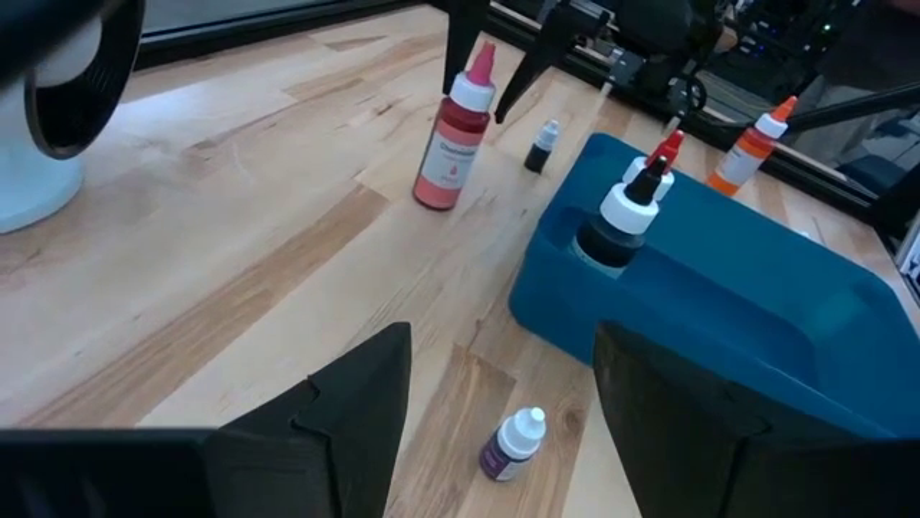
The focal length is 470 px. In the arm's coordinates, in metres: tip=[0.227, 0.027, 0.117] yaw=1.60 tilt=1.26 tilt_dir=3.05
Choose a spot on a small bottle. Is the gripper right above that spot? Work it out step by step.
Small bottle: at (509, 451)
Going straight down, the gripper lands: below the image
Error right in the image ≈ 0.045 m
Error up in the image ≈ 0.031 m
Image right, in the arm's axes = (cos(yaw), sin(yaw)) = (cos(1.60), sin(1.60)) = (-0.029, 1.000)
Image up, in the arm's axes = (-sin(yaw), cos(yaw)) = (-1.000, -0.029)
Move = error right × image right + error up × image up = 0.045 × (-0.029, 1.000) + 0.031 × (-1.000, -0.029) = (-0.032, 0.044) m
Goal = tip + move = (0.227, 0.027) + (-0.032, 0.044) = (0.195, 0.071) m
Length of the move = √((-0.032)² + 0.044²) = 0.054 m
Lined up (within 0.02 m)? 0.054 ≥ 0.02, so no
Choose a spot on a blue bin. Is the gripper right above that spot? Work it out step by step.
Blue bin: at (739, 294)
Going straight down, the gripper lands: below the image
Error right in the image ≈ 0.279 m
Error up in the image ≈ 0.222 m
Image right, in the arm's axes = (cos(yaw), sin(yaw)) = (cos(1.60), sin(1.60)) = (-0.029, 1.000)
Image up, in the arm's axes = (-sin(yaw), cos(yaw)) = (-1.000, -0.029)
Move = error right × image right + error up × image up = 0.279 × (-0.029, 1.000) + 0.222 × (-1.000, -0.029) = (-0.230, 0.273) m
Goal = tip + move = (0.227, 0.027) + (-0.230, 0.273) = (-0.003, 0.300) m
Length of the move = √((-0.230)² + 0.273²) = 0.357 m
Lined up (within 0.02 m)? 0.357 ≥ 0.02, so no
